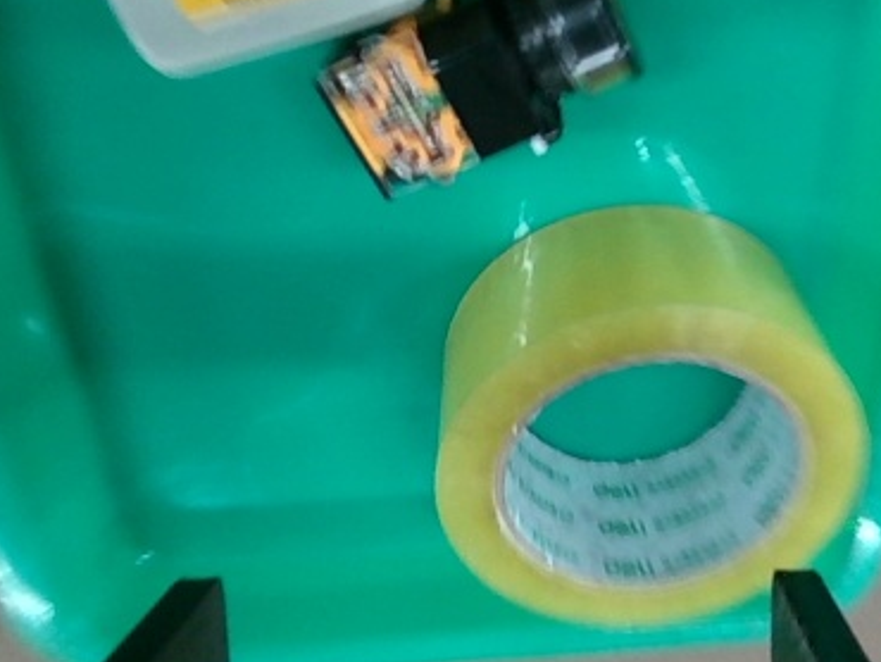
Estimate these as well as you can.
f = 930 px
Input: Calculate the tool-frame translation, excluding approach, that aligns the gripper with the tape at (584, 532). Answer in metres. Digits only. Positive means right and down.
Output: (0.017, 0.030)
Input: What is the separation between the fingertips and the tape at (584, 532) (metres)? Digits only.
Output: 0.106
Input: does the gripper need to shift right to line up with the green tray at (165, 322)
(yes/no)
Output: no
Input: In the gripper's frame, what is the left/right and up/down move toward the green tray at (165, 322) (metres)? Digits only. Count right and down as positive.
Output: (-0.100, -0.032)
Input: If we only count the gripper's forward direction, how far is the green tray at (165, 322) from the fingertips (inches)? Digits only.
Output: 3.7
